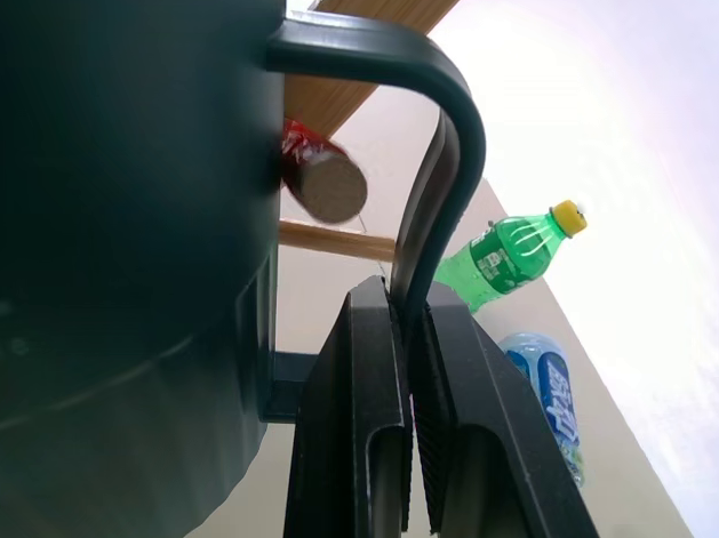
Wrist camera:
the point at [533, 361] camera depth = 35.1 cm
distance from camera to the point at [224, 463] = 9.8 cm
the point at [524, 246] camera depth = 36.5 cm
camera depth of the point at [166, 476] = 8.5 cm
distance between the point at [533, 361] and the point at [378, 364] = 31.9 cm
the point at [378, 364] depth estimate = 6.6 cm
